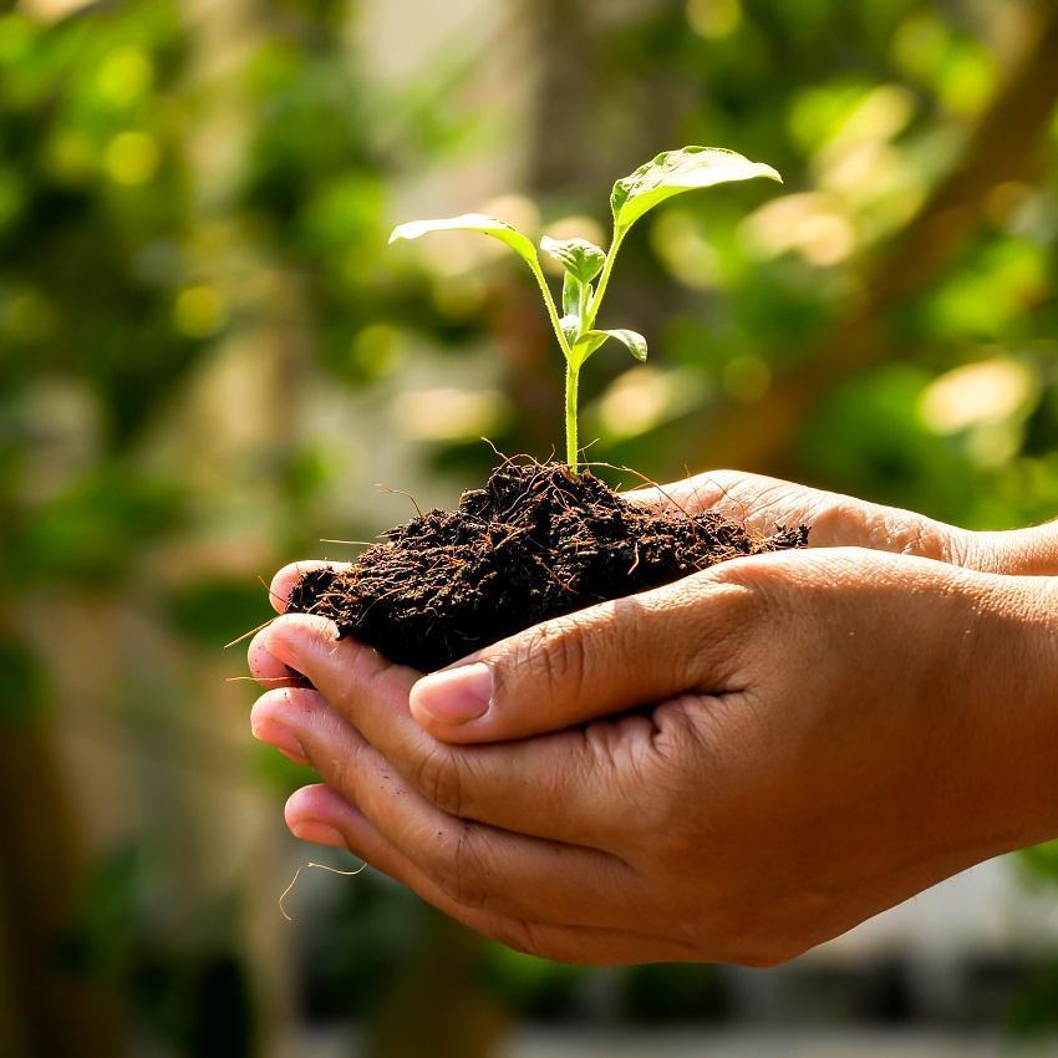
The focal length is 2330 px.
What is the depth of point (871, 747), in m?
0.453
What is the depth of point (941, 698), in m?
0.458
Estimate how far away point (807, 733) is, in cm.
44.9
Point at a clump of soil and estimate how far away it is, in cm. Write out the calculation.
Pixel: (517, 563)
Opposite edges: (288, 606), (803, 529)
Apparent span = √((803 − 288)² + (606 − 529)²) = 521 px
True span ≈ 11.0 cm
Distance from the camera = focal length × true span / apparent span = 2330 × 11.0 / 521 = 49.2 cm
